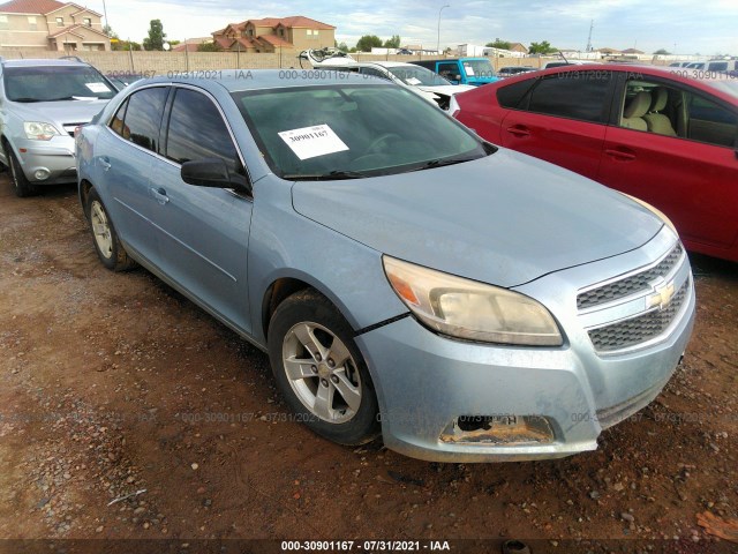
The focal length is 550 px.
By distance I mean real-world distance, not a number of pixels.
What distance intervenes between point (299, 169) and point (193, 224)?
0.73 meters

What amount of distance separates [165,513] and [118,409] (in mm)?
841

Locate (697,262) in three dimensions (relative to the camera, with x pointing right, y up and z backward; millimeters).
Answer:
(2741, 120, -4562)

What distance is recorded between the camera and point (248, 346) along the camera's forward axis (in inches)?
132

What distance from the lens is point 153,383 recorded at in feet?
9.82

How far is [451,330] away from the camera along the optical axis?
188 cm

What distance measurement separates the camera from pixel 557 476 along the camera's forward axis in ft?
7.52

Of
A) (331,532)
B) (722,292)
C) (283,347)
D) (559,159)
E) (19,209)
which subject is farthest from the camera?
(19,209)

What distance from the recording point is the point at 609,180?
4.46 metres

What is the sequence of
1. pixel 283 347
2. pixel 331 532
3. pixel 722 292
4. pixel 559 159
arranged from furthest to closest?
pixel 559 159 → pixel 722 292 → pixel 283 347 → pixel 331 532

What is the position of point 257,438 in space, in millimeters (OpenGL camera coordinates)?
(-523, -757, -2568)

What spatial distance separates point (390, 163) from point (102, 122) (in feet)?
8.72

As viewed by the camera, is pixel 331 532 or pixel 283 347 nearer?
pixel 331 532

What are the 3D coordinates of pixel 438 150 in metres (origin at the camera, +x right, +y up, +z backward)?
(0.39, 0.71, -3.09)

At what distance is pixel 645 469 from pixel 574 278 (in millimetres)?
1006

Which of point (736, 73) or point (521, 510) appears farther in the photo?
point (736, 73)

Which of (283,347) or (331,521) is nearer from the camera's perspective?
(331,521)

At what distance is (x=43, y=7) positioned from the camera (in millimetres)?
73875

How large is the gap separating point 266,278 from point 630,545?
5.79ft

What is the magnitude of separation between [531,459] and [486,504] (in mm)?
346

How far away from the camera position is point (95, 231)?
455 cm

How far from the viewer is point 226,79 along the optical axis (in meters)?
3.17

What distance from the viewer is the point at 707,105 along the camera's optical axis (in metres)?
4.10
